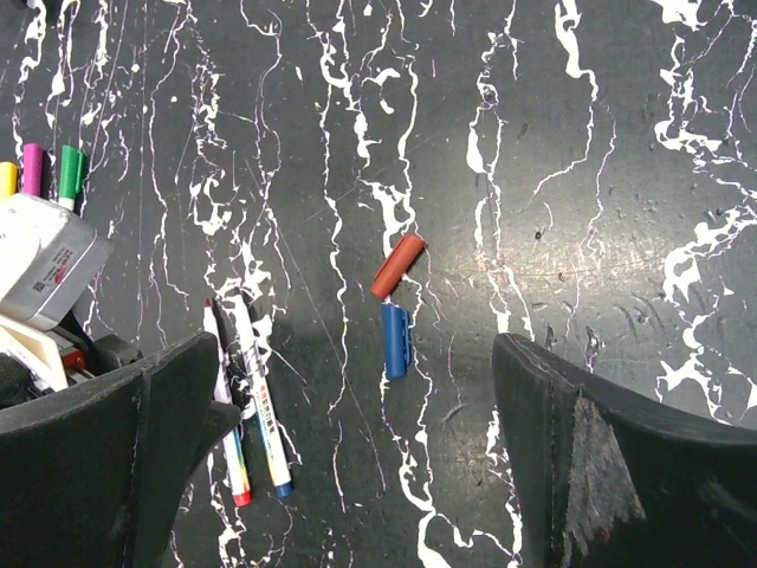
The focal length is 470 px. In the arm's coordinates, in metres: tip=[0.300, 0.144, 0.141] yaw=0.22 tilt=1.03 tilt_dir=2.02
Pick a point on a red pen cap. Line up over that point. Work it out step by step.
Red pen cap: pixel (411, 245)
Where the gripper would land: (436, 339)
Offset right in the image ≈ -0.012 m
Offset up in the image ≈ 0.054 m
Image right, in the arm's axes = (cos(yaw), sin(yaw)) = (cos(0.22), sin(0.22)) = (0.976, 0.218)
Image up, in the arm's axes = (-sin(yaw), cos(yaw)) = (-0.218, 0.976)
Move = offset right × image right + offset up × image up = -0.012 × (0.976, 0.218) + 0.054 × (-0.218, 0.976) = (-0.023, 0.050) m
Target = tip + move = (0.300, 0.144) + (-0.023, 0.050) = (0.277, 0.194) m
Distance to move = √((-0.023)² + 0.050²) = 0.055 m
Lined up before moving (within 0.02 m)? 0.055 ≥ 0.02, so no
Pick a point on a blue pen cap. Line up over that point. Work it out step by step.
Blue pen cap: pixel (395, 318)
Where the gripper would land: (436, 339)
Offset right in the image ≈ -0.021 m
Offset up in the image ≈ 0.012 m
Image right, in the arm's axes = (cos(yaw), sin(yaw)) = (cos(0.22), sin(0.22)) = (0.976, 0.218)
Image up, in the arm's axes = (-sin(yaw), cos(yaw)) = (-0.218, 0.976)
Move = offset right × image right + offset up × image up = -0.021 × (0.976, 0.218) + 0.012 × (-0.218, 0.976) = (-0.023, 0.007) m
Target = tip + move = (0.300, 0.144) + (-0.023, 0.007) = (0.277, 0.151) m
Distance to move = √((-0.023)² + 0.007²) = 0.024 m
Lined up before moving (within 0.02 m)? 0.024 ≥ 0.02, so no
